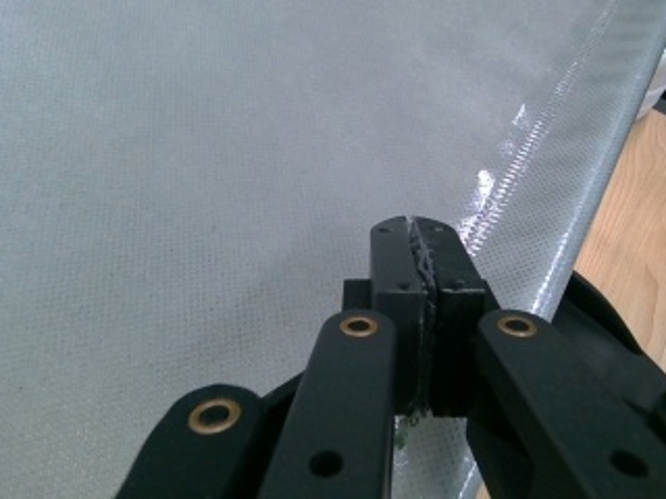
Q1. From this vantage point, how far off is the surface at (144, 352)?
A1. about 10.5 cm

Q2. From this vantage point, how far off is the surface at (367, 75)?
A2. about 14.8 cm

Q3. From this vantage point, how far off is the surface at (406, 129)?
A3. about 14.0 cm

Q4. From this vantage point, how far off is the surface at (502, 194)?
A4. about 12.9 cm

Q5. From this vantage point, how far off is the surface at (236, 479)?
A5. about 5.1 cm

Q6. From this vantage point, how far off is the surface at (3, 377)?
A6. about 10.1 cm

